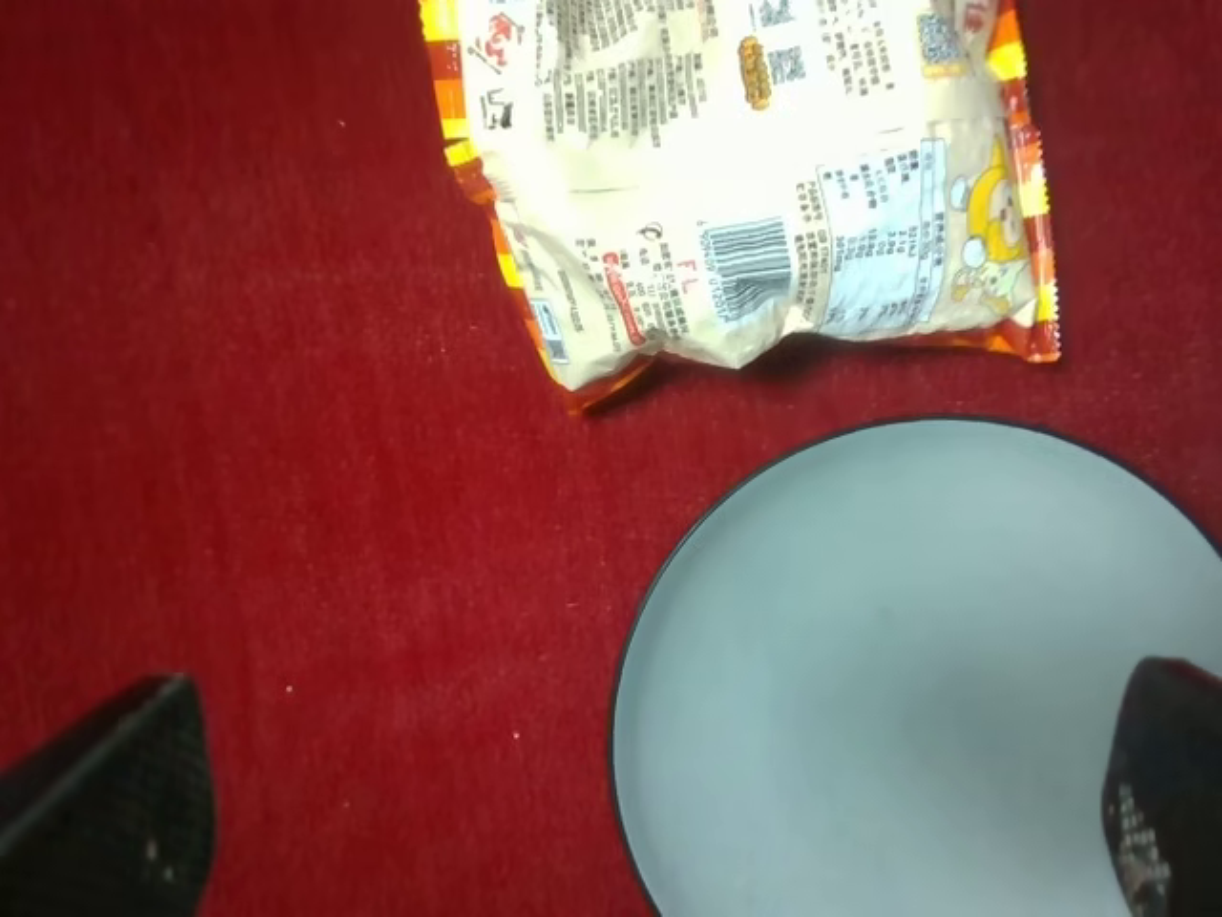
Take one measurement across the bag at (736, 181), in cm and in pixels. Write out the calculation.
Real size ≈ 17.9 cm
Endpoints: (486, 208), (1040, 149)
Apparent size = √((1040 - 486)² + (208 - 149)²) = 557 px
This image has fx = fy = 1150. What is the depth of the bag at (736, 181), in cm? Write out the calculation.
Distance = focal length × real size / apparent size = 1150 × 17.9 / 557 = 37.0 cm
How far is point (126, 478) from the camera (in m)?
0.418
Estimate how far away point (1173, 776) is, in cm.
11.1
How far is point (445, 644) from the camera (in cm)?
41.6
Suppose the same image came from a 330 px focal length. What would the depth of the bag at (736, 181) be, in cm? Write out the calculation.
Distance = focal length × real size / apparent size = 330 × 17.9 / 557 = 10.6 cm
